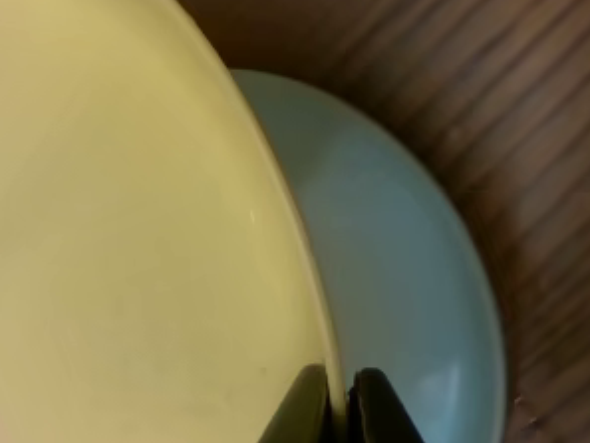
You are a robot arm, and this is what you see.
estimated depth of the pale blue plate at pixel [396, 289]: 19.8 cm.
measured depth of the spot at [86, 241]: 11.5 cm.
distance camera to the spot at [124, 209]: 11.2 cm.
the spot at [201, 420] vs the spot at [271, 440] farther: The spot at [201, 420].
